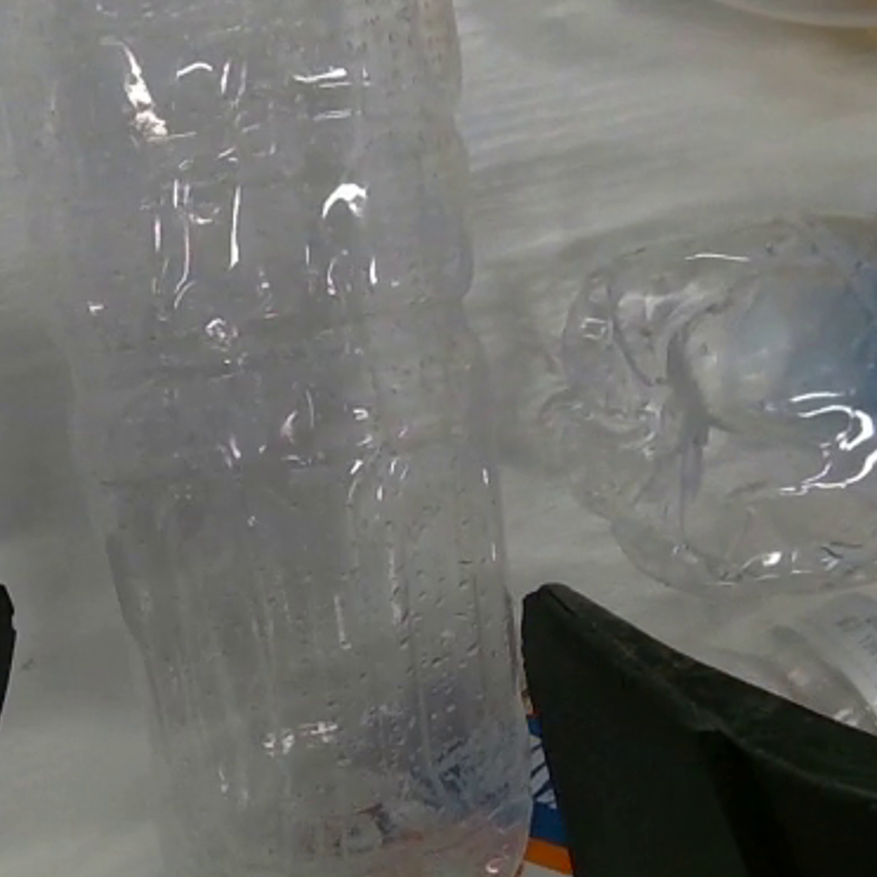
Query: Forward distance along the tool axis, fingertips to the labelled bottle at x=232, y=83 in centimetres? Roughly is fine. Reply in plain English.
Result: The approach-axis offset between the TCP and the labelled bottle at x=232, y=83 is 7 centimeters.
